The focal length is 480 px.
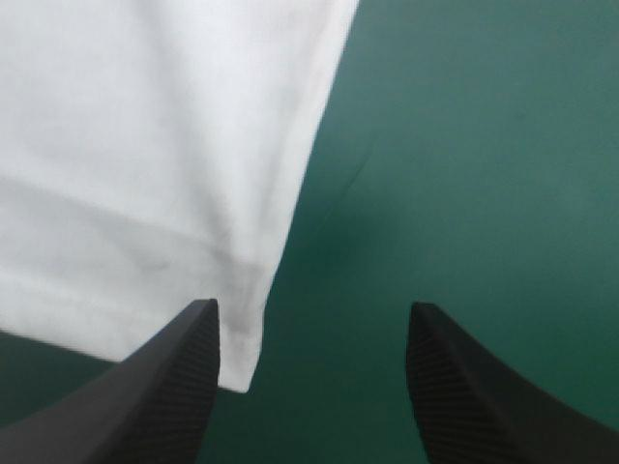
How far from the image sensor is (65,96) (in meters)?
0.165

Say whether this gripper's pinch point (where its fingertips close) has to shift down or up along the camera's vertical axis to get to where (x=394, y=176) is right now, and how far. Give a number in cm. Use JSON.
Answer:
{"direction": "up", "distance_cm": 4.5}

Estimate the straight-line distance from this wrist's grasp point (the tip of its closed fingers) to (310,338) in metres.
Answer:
0.068

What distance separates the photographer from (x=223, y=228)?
0.176 metres

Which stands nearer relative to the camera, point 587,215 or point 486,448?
point 486,448

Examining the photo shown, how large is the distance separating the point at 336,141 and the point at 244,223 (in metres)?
0.046

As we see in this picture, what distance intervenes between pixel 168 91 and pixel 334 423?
5.65 inches

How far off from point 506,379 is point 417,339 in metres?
0.030

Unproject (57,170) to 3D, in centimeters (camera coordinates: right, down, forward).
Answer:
(-8.8, -1.4, 16.9)

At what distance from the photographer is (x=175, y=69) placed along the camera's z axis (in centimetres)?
16.8

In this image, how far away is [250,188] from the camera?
0.582ft

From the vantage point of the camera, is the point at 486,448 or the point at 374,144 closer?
the point at 486,448

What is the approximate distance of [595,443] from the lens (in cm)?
6.4

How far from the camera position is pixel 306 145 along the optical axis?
6.83 inches

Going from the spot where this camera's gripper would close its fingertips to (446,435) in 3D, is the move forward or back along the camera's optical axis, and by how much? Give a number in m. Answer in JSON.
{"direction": "back", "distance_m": 0.029}

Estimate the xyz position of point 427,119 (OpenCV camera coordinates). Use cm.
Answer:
(4.4, -3.3, 17.6)

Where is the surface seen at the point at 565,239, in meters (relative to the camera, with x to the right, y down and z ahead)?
(0.099, 0.012, 0.187)

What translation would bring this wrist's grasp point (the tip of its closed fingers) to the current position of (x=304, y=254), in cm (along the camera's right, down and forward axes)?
(-0.3, -1.5, 6.0)

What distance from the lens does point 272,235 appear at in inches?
7.00

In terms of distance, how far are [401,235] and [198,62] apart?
0.098 m

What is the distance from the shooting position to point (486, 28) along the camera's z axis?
17.0cm

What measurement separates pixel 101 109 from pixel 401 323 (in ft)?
0.447

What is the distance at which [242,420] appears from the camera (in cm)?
19.1

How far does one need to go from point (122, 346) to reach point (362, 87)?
132mm

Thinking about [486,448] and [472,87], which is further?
[472,87]
